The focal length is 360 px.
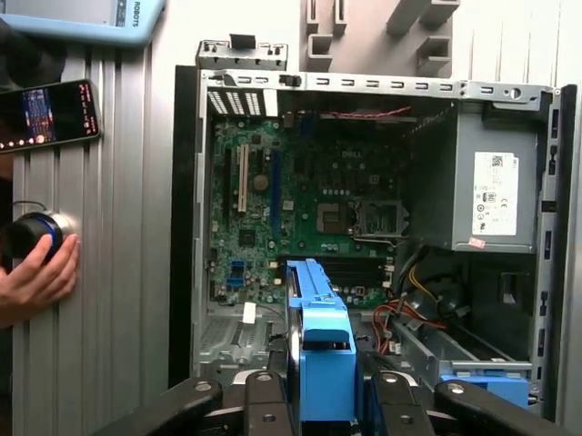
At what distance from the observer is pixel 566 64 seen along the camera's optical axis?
0.491 metres

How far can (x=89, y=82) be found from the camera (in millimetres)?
465

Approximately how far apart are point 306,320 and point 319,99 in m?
0.246

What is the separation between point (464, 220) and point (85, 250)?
18.37 inches

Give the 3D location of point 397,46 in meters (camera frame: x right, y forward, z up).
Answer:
(0.144, 0.480, 0.236)

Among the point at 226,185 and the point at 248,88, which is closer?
the point at 248,88

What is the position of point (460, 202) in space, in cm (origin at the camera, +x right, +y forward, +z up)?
(15.9, 33.6, 1.9)

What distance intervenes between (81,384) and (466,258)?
55.6 cm

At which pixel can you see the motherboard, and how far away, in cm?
[274,209], 47.0 cm

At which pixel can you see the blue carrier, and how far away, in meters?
(323, 337), 0.136 meters

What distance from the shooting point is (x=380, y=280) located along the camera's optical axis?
47.2 cm

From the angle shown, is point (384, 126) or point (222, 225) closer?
point (384, 126)

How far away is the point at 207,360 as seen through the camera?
0.337 m

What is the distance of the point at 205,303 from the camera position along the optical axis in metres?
0.473

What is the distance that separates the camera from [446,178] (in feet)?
1.158

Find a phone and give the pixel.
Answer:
[50,113]

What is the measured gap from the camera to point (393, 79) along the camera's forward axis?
0.315 metres

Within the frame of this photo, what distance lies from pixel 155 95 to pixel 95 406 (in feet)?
1.417

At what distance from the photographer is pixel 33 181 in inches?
18.83

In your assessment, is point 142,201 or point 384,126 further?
point 142,201
